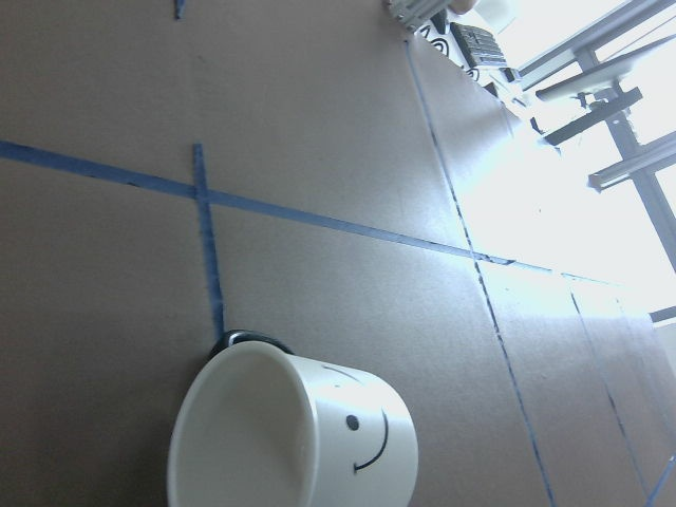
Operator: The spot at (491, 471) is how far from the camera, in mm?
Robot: 453 mm
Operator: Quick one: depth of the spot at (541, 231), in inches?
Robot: 35.4 in
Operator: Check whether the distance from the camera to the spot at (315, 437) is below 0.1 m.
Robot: no
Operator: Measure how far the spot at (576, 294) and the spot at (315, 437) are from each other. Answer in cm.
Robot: 85.5 cm
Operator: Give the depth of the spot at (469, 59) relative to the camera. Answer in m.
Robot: 1.368 m
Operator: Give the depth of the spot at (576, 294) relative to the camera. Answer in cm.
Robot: 91.8 cm
